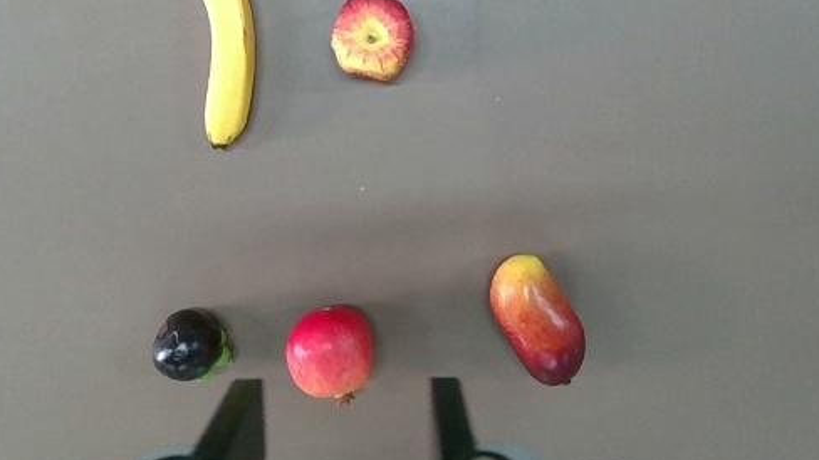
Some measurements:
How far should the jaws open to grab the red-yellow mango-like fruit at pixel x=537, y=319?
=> Just about 6.0cm.
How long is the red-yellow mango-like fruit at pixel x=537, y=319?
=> close to 11.4cm
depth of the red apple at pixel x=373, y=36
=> I'd estimate 51.9cm.
